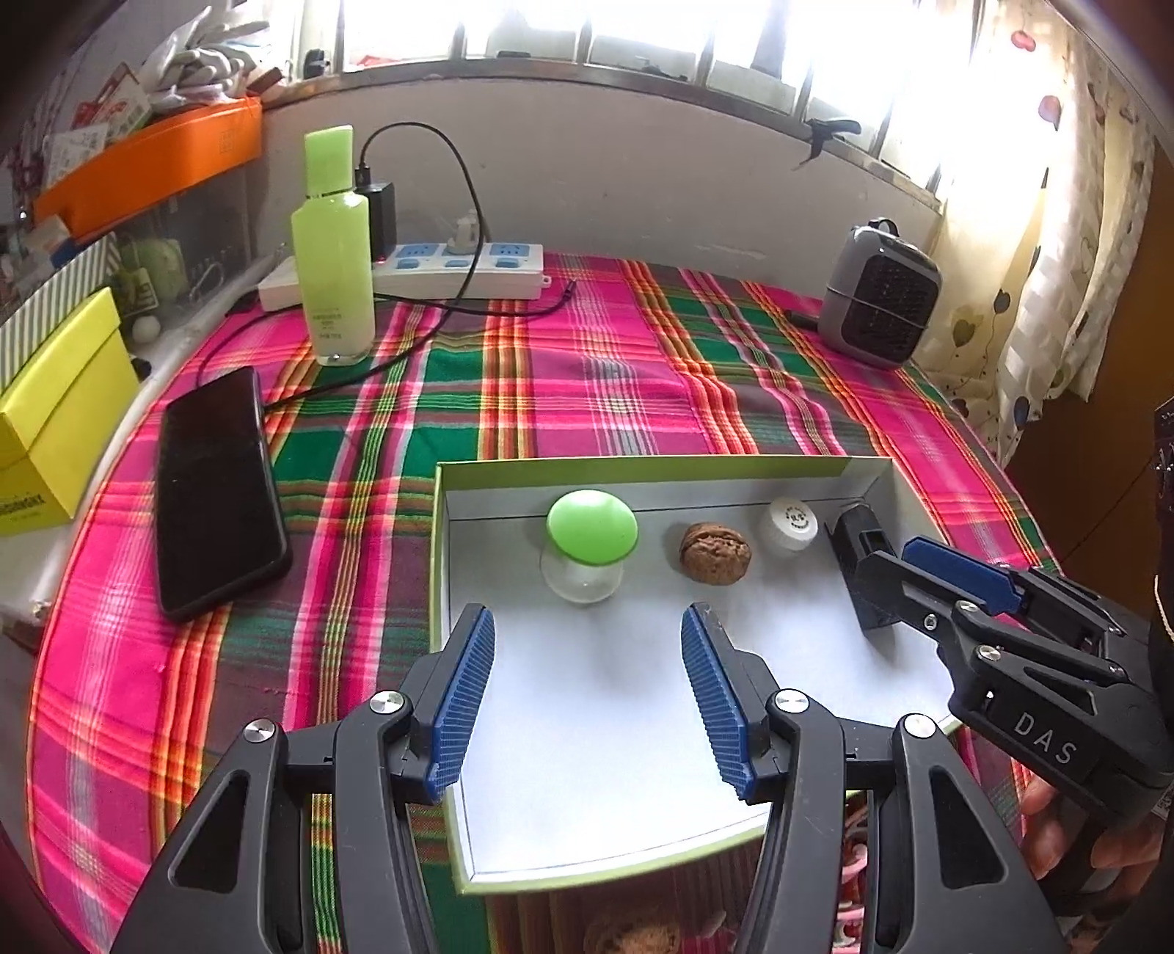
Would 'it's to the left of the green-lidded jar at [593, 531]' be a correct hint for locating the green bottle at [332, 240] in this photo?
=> yes
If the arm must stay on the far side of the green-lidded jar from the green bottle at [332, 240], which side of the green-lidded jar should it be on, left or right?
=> right
